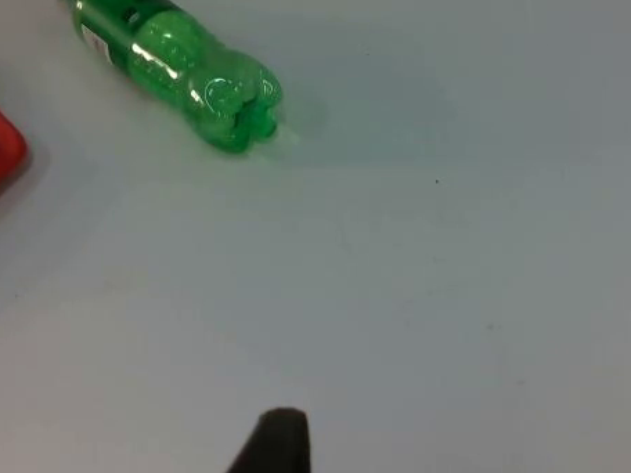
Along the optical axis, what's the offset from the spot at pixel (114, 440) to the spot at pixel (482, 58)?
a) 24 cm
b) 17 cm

b

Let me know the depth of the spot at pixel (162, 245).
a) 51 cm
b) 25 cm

a

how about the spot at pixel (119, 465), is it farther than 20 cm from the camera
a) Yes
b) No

a

